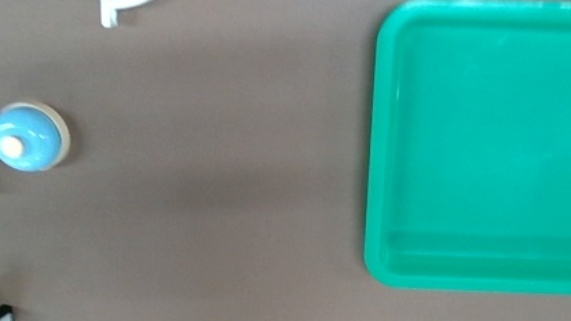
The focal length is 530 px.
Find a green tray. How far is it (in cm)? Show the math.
Position in the image: (563, 146)
Edges: (558, 293), (567, 2)
Apparent size = √((567 − 558)² + (293 − 2)²) = 291 px
Real size ≈ 26.6 cm
Distance from the camera = focal length × real size ÷ apparent size = 530 × 26.6 ÷ 291 = 48.4 cm
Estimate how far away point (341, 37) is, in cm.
45.6
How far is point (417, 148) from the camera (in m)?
0.494
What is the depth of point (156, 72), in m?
0.474
